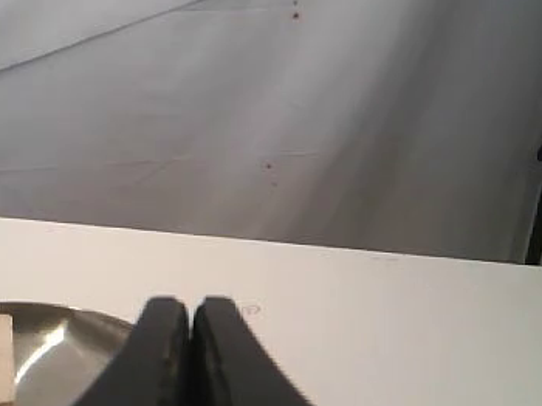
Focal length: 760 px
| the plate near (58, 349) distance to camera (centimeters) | 51 |
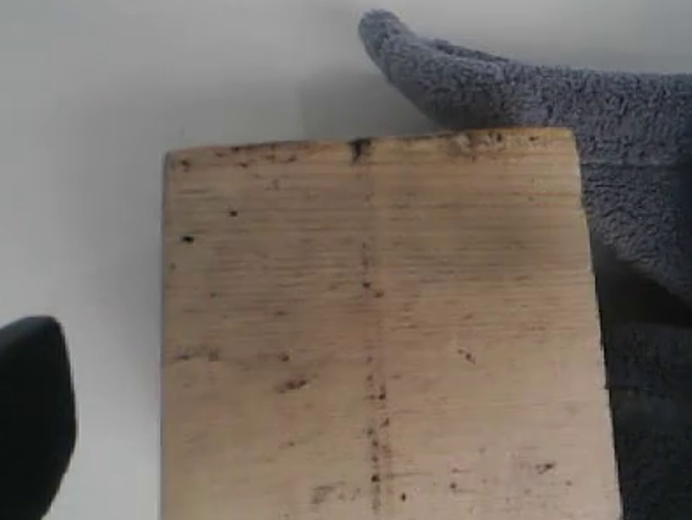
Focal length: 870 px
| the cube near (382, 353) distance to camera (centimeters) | 16 |
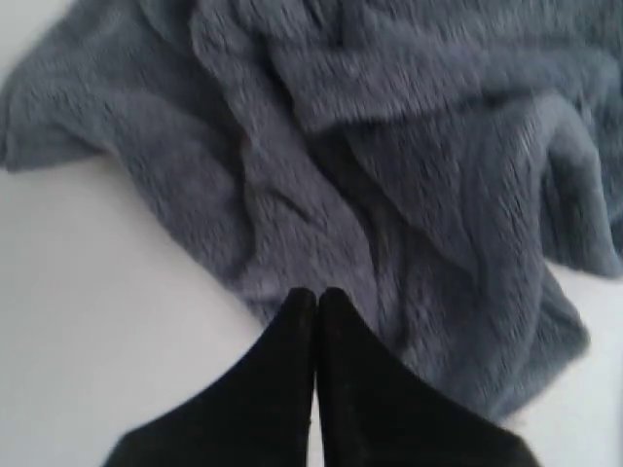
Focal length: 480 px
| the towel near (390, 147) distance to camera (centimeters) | 17 |
